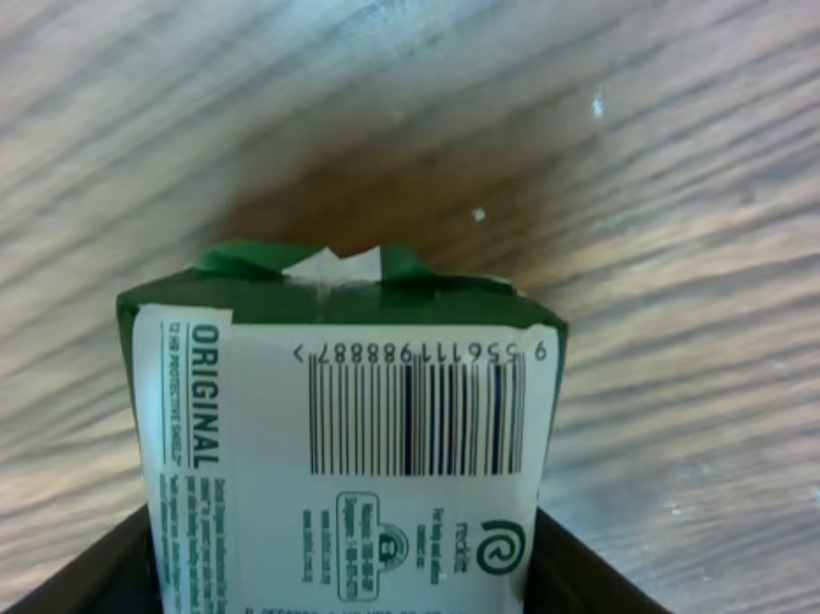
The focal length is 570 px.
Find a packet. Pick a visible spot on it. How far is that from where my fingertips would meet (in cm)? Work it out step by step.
Where the fingertips would meet: pixel (331, 524), depth: about 9.5 cm
Packet: pixel (344, 379), depth: about 6.5 cm
Ahead = object depth - fingertip depth = 6.5 - 9.5 = -3.0 cm
Right of the fingertips: about 0.1 cm
Down from the fingertips: about -2.7 cm
Straight-line distance = sqrt(ahead^2 + right^2 + down^2) = sqrt((-3.0)^2 + 0.1^2 + (-2.7)^2) = 4.0 cm
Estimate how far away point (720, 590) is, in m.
0.129
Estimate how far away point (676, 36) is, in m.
0.096
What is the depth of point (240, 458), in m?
0.068
